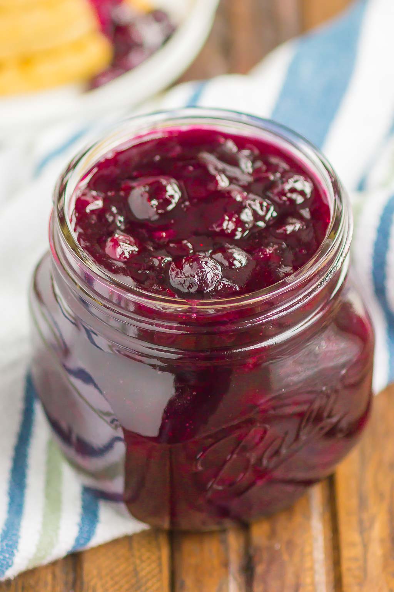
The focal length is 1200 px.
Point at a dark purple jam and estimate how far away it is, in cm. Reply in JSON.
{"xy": [199, 214], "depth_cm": 28.5}
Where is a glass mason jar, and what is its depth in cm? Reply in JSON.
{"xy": [201, 363], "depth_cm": 27.1}
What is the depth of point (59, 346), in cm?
29.8
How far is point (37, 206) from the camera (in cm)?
37.0
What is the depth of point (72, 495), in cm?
32.3
